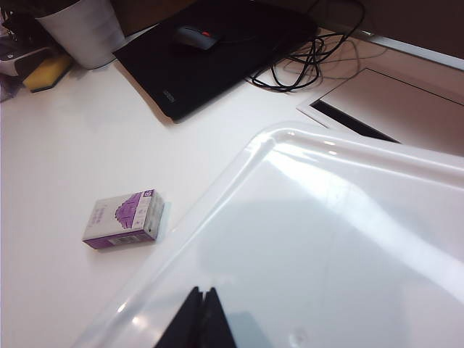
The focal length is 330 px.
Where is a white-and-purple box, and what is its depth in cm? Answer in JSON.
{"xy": [125, 219], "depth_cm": 34.5}
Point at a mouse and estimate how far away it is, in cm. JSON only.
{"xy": [187, 35], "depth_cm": 57.3}
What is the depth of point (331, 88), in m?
0.429
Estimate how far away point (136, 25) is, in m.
0.795
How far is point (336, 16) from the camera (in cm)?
48.1
